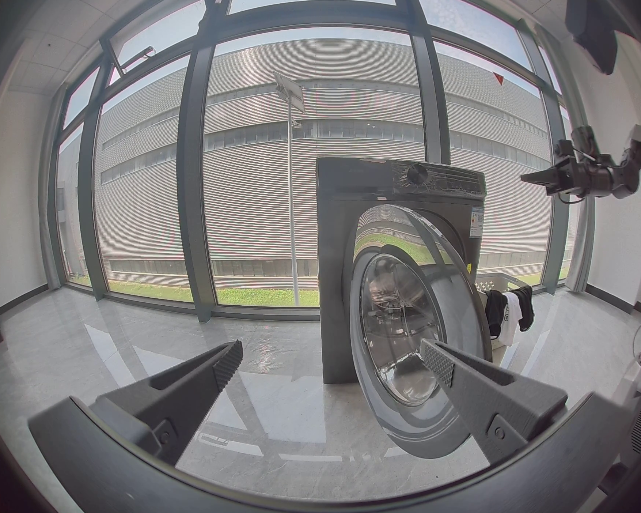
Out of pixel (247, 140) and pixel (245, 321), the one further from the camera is pixel (245, 321).
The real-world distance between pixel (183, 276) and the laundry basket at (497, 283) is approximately 81.7 inches.
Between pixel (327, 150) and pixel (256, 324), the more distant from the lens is pixel (256, 324).
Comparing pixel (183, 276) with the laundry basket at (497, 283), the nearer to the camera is the laundry basket at (497, 283).
